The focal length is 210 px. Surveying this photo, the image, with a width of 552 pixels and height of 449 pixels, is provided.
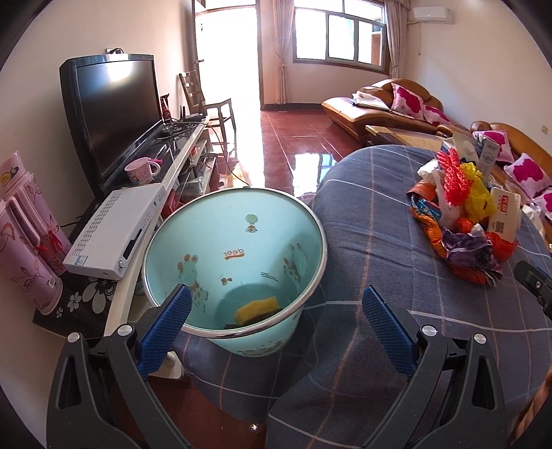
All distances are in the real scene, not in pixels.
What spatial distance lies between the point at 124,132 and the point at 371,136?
131.0cm

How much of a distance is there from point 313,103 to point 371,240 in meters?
3.689

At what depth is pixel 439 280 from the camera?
176mm

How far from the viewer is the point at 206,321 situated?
352 mm

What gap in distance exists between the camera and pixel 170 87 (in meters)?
1.482

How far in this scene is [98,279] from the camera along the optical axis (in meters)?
0.369

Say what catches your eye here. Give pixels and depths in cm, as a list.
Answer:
- bin (238, 242): 37.3 cm
- yellow sponge-like block (257, 306): 37.8 cm

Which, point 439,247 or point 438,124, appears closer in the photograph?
point 439,247

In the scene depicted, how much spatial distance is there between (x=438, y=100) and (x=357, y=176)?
133.24 inches

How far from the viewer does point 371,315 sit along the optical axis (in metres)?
0.093

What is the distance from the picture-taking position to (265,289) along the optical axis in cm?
42.7

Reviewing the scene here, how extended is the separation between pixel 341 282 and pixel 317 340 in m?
0.088

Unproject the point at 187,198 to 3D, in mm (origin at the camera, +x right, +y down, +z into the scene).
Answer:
(-474, -152, 1070)

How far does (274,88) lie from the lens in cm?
295.2

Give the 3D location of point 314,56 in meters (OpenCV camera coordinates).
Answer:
(0.628, -2.828, 2.659)

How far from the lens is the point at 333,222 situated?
24.4cm

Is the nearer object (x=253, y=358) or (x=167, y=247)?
(x=167, y=247)

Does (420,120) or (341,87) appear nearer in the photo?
(420,120)
